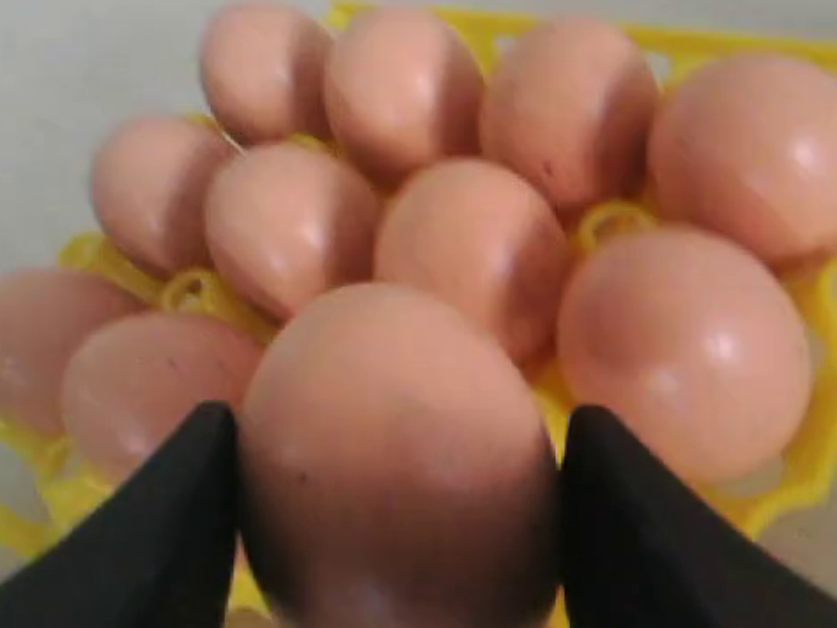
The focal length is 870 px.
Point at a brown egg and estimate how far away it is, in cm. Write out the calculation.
Location: (399, 466)
Edge pixels: (245, 492), (557, 486)
Apparent size = √((557 − 245)² + (492 − 486)²) = 312 px
Real size ≈ 3.8 cm
Depth = focal length × real size ÷ apparent size = 870 × 3.8 ÷ 312 = 10.6 cm
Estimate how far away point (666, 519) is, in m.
0.09
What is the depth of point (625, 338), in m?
0.14
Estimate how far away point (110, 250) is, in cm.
23.7
